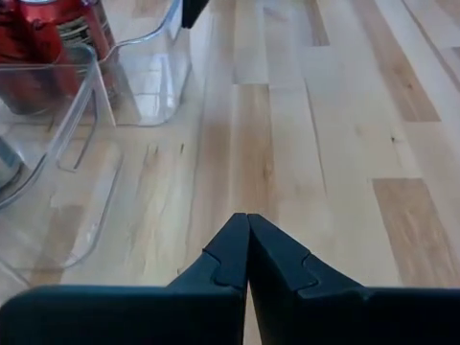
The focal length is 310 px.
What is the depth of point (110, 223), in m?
0.277
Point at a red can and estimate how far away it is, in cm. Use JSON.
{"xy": [67, 22], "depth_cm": 31.2}
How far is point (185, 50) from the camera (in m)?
0.438
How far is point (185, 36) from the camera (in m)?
0.461
